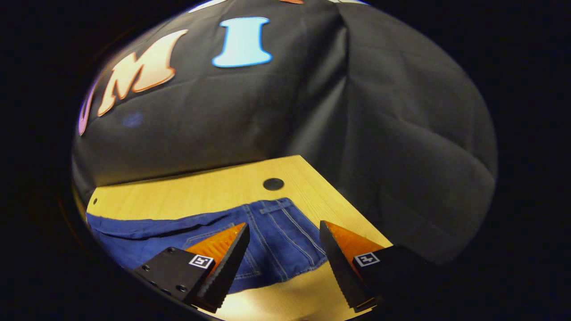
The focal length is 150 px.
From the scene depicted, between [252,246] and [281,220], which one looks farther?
[281,220]

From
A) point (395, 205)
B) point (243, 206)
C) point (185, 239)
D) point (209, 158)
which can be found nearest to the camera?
point (185, 239)

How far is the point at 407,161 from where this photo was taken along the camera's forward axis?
0.41 meters

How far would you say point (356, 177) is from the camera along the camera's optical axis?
0.60m

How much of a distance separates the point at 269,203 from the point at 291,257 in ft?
0.44

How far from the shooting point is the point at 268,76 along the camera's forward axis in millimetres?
276

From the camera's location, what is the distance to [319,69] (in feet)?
1.15

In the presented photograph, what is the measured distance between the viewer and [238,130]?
33.7 centimetres

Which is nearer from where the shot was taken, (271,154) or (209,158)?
(209,158)

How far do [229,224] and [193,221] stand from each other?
0.07m

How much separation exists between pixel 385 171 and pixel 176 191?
740 millimetres

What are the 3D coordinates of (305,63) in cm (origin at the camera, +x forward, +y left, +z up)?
(30.7, -5.6, 32.8)

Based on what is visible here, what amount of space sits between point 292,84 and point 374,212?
0.67 m

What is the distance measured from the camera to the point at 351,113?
0.51 meters

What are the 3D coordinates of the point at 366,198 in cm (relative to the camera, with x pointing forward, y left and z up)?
(56.9, -37.4, -18.2)

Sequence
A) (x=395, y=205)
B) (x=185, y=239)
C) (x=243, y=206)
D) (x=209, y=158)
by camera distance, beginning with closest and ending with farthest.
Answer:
1. (x=185, y=239)
2. (x=243, y=206)
3. (x=209, y=158)
4. (x=395, y=205)

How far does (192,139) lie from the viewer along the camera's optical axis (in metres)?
0.29

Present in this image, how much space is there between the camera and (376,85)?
0.38 m

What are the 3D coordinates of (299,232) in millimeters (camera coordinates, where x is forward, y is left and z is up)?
(212, -22, -130)

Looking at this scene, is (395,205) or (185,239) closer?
(185,239)

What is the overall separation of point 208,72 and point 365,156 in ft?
2.09

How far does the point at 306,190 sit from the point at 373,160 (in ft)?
1.24

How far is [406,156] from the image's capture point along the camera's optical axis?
407 mm
